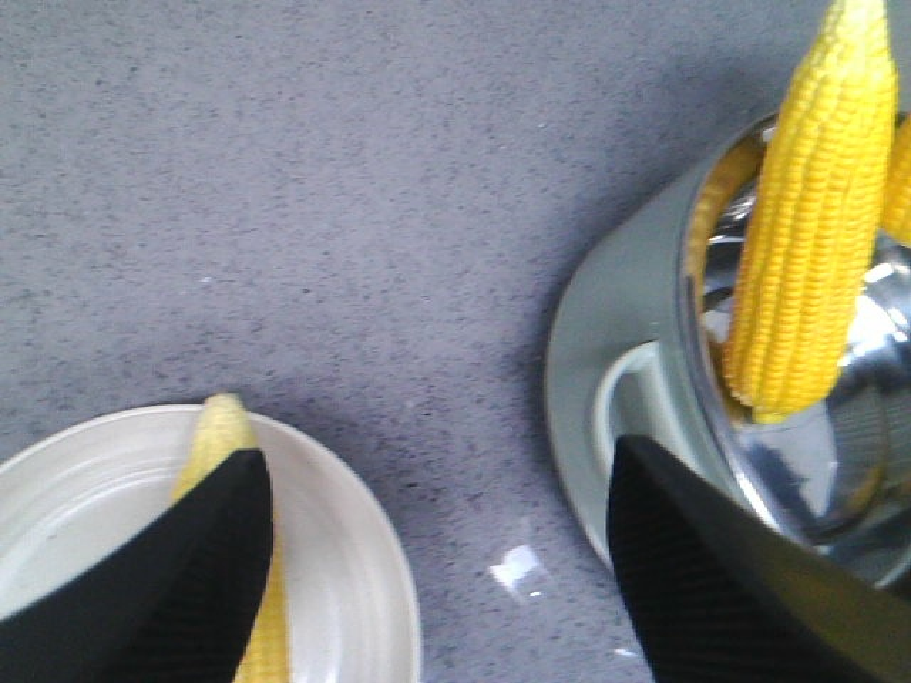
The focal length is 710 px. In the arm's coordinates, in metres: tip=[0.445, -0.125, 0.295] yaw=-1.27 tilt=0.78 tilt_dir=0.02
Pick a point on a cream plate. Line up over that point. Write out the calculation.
Cream plate: at (87, 487)
Spot straight below the gripper: (295, 550)
Error right in the picture ~ -0.088 m
Error up in the picture ~ 0.024 m
Picture right, in the arm's axes = (cos(yaw), sin(yaw)) = (cos(-1.27), sin(-1.27)) = (0.296, -0.955)
Picture up, in the arm's axes = (-sin(yaw), cos(yaw)) = (0.955, 0.296)
Move = error right * picture right + error up * picture up = -0.088 * (0.296, -0.955) + 0.024 * (0.955, 0.296) = (-0.003, 0.091) m
Goal = tip + move = (0.445, -0.125) + (-0.003, 0.091) = (0.442, -0.034) m
Length of the move = sqrt((-0.003)**2 + 0.091**2) = 0.091 m
Lined up before the move (within 0.02 m)? 0.091 >= 0.02, so no
